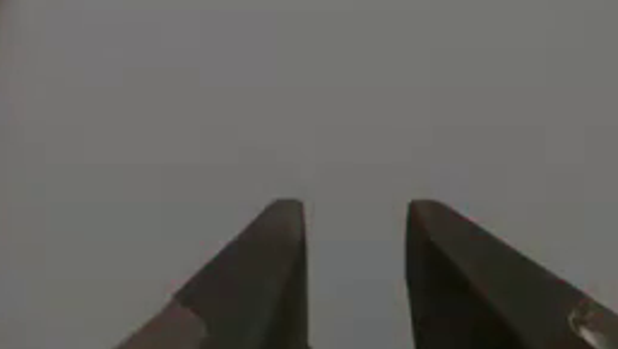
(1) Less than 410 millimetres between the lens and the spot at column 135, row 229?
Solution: Yes
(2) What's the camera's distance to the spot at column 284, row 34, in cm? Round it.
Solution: That's 21 centimetres.
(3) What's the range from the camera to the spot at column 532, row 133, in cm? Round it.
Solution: The spot at column 532, row 133 sits about 21 centimetres away.
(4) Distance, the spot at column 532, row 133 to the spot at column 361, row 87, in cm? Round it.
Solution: 5 centimetres or so.
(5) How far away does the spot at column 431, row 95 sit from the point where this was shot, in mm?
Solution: 211 millimetres from the camera.
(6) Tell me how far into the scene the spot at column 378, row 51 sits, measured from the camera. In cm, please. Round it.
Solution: Depth: 21 centimetres.
